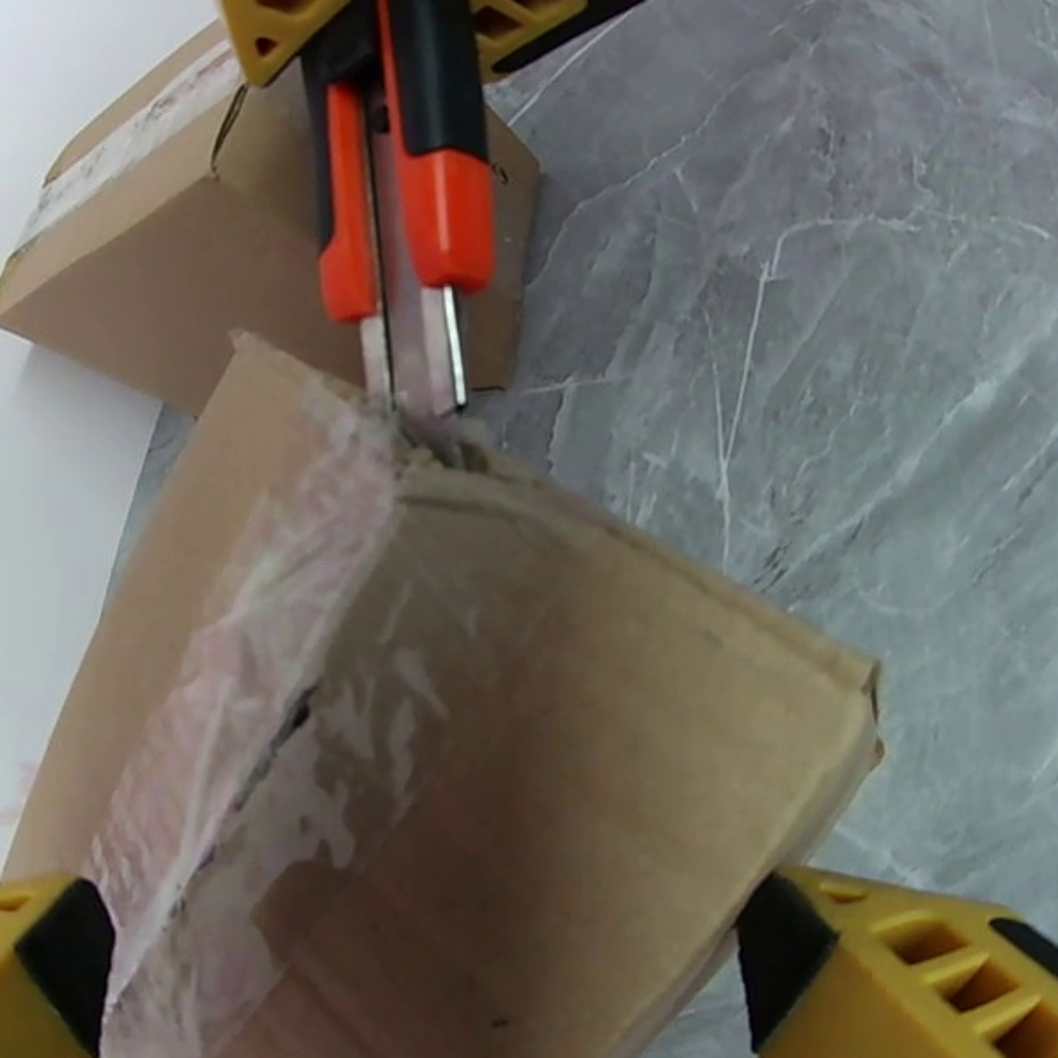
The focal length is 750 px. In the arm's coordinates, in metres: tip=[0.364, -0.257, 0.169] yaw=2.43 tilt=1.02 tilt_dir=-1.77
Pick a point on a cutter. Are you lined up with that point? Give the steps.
Cutter: at (449, 195)
Spot straight below the gripper: (474, 916)
Gap right in the picture ≈ 0.019 m (as if seen from straight overhead; perspective puts the point's pixel left of the landing spot)
Gap up in the picture ≈ 0.094 m
Picture right, in the arm's axes = (cos(yaw), sin(yaw)) = (cos(2.43), sin(2.43)) = (-0.757, 0.653)
Picture up, in the arm's axes = (-sin(yaw), cos(yaw)) = (-0.653, -0.757)
Move = gap right · picture right + gap up · picture up = 0.019 · (-0.757, 0.653) + 0.094 · (-0.653, -0.757) = (-0.076, -0.059) m
New position = tip + move = (0.364, -0.257) + (-0.076, -0.059) = (0.288, -0.316) m
Distance to move = √((-0.076)² + (-0.059)²) = 0.096 m
Lined up (within 0.02 m)? 0.096 ≥ 0.02, so no
